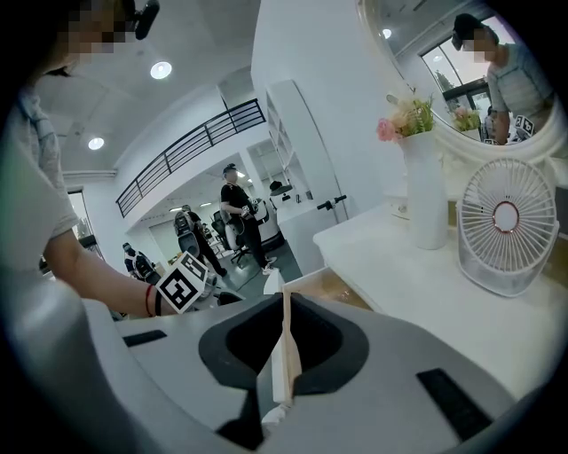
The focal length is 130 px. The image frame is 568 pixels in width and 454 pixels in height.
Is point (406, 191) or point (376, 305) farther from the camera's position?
point (406, 191)

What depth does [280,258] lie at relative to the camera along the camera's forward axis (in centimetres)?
223.3

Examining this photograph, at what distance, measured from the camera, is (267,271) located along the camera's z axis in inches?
78.40

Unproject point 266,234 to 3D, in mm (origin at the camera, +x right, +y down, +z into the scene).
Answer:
(-397, 141, 2714)

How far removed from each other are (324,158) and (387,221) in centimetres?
82.4

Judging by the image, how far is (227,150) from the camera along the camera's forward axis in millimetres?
2940

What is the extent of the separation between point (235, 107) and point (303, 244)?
3.975m

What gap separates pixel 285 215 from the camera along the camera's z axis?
1339 mm

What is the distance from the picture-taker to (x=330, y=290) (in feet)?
1.393

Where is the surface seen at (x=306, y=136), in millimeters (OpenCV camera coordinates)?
(167, -749, 963)

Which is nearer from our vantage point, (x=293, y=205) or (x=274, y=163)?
(x=293, y=205)

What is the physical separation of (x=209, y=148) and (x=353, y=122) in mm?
3651

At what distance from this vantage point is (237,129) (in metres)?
2.899

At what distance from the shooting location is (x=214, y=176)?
11.731 ft

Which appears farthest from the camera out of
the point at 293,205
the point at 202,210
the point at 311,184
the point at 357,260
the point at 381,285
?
the point at 202,210

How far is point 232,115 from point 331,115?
353.0cm

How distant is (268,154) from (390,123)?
372.8 centimetres

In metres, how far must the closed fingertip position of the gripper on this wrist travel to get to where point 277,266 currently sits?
2.013

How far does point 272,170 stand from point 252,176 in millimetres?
664

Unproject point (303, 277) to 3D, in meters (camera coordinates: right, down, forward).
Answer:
(0.059, 0.165, 0.429)

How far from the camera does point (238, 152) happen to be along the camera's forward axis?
2.975m

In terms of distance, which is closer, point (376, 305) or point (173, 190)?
point (376, 305)

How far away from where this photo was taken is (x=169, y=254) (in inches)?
149.45

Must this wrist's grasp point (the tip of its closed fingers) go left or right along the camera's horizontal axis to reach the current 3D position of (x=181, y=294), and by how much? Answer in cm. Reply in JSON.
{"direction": "left", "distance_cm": 15.7}

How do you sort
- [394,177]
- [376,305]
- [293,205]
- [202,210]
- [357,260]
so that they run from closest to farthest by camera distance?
[376,305] → [357,260] → [394,177] → [293,205] → [202,210]

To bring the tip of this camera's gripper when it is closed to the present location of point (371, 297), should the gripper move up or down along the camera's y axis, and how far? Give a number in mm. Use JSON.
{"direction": "down", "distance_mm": 71}

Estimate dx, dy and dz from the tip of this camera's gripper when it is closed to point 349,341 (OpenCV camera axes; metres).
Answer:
(0.034, -0.003, -0.062)
